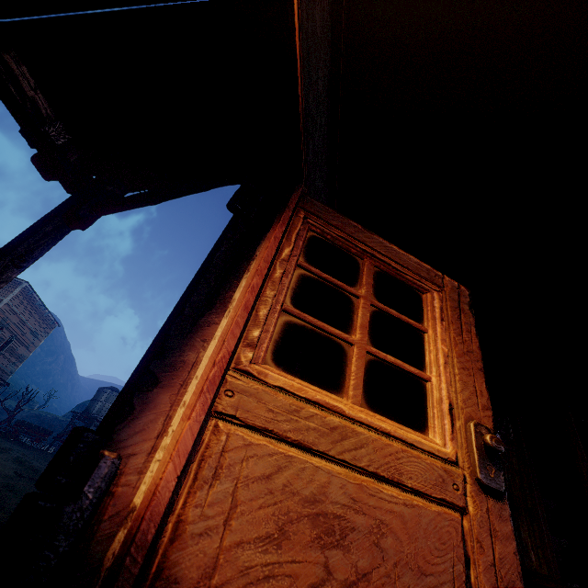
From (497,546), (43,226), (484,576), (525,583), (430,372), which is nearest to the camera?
(484,576)

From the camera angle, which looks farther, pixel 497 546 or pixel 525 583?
pixel 525 583

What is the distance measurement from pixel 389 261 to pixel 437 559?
1407 millimetres

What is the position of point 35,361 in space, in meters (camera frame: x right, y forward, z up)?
(-69.83, 79.38, -18.23)

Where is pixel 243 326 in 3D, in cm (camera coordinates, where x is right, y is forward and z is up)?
(-20, 116, -13)

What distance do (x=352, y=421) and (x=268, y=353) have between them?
22.5 inches

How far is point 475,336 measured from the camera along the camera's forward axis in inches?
72.4

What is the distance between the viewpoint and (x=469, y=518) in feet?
3.89

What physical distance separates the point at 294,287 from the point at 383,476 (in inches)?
52.4

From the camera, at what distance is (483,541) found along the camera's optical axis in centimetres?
116

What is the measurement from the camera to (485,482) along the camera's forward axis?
127 centimetres

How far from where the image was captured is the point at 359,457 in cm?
111

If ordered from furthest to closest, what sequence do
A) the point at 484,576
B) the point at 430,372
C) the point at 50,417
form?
the point at 50,417, the point at 430,372, the point at 484,576

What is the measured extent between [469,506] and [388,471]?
0.41 metres

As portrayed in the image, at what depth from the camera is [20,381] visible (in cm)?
6750

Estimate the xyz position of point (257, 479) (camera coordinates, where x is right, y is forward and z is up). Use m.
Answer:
(-0.11, 0.93, -0.59)

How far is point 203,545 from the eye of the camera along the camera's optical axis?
80cm

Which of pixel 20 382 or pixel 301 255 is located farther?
pixel 20 382

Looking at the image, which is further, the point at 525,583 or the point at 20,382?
the point at 20,382

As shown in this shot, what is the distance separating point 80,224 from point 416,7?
125 inches

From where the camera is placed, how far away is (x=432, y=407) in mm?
1422

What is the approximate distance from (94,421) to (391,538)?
111 ft

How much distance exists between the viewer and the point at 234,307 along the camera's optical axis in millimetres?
1174
